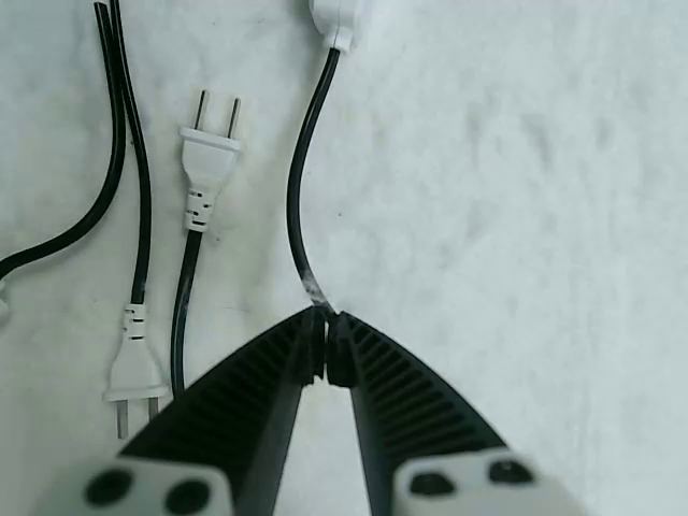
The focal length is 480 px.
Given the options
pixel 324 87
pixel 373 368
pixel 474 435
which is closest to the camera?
pixel 474 435

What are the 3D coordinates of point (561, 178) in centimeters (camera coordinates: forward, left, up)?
(18.7, -8.0, 3.1)

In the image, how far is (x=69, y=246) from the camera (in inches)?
7.83

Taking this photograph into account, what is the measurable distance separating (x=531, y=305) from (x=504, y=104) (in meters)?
0.08

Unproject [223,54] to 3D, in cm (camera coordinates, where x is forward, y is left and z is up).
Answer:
(19.0, 5.1, 8.0)

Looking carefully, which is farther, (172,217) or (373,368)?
(172,217)

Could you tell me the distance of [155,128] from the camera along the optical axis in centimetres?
19.3

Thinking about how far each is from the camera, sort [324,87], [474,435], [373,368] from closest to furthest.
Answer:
1. [474,435]
2. [373,368]
3. [324,87]

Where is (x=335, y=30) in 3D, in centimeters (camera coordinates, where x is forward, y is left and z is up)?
(18.5, 0.7, 8.7)

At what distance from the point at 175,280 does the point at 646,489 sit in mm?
209

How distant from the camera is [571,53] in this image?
184 mm

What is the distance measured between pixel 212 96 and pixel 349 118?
0.180 ft

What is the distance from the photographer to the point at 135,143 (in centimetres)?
19.2

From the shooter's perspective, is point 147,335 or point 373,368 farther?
point 147,335

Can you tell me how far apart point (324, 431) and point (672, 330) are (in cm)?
14.4

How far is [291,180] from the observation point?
187mm

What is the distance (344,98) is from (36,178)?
0.423 ft

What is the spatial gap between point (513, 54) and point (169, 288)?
0.16 meters

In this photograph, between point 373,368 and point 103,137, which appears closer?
point 373,368

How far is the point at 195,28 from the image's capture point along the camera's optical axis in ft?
0.62

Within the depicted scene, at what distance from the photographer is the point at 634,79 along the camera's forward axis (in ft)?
0.60

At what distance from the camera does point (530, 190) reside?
188mm

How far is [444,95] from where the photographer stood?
18.7 cm
